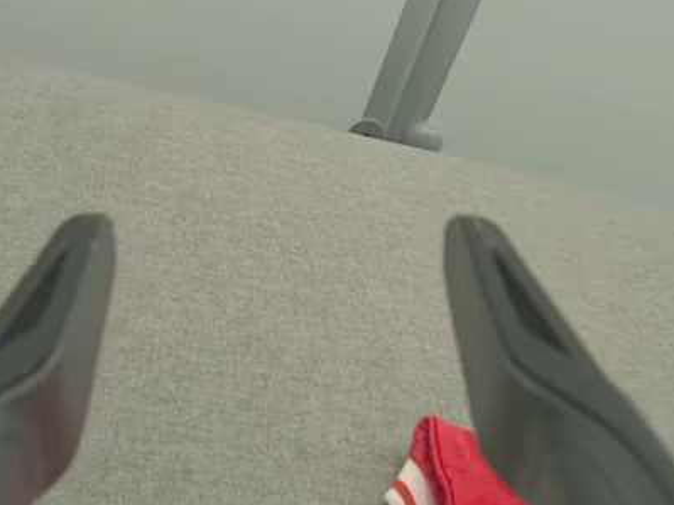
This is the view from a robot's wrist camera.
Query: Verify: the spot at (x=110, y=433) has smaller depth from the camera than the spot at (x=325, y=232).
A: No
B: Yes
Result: B: Yes
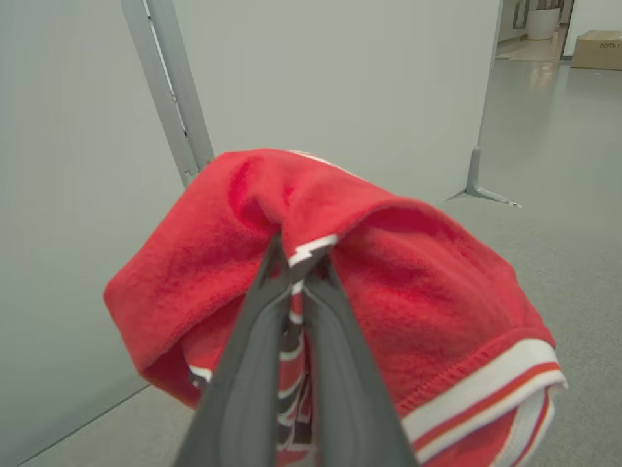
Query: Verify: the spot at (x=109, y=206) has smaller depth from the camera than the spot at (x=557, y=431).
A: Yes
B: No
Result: B: No
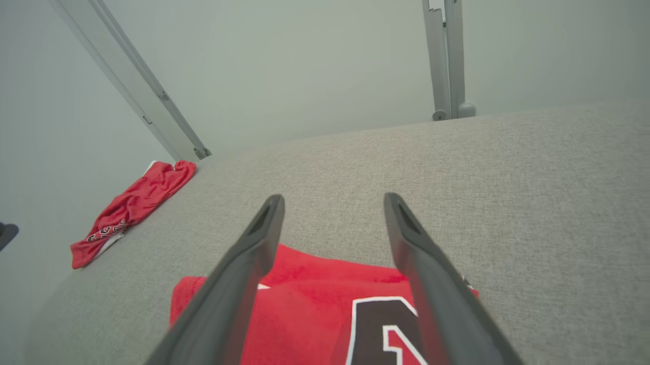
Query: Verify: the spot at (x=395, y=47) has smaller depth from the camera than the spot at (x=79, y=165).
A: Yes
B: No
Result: A: Yes
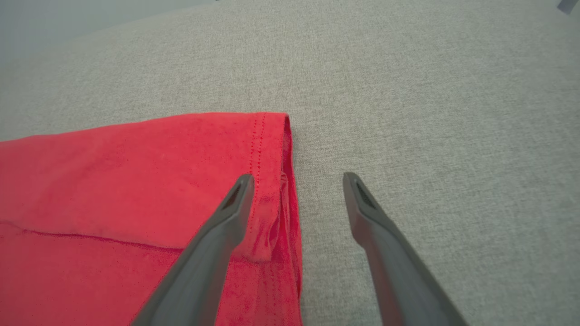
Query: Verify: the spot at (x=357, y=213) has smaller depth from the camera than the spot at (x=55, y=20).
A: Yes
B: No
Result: A: Yes
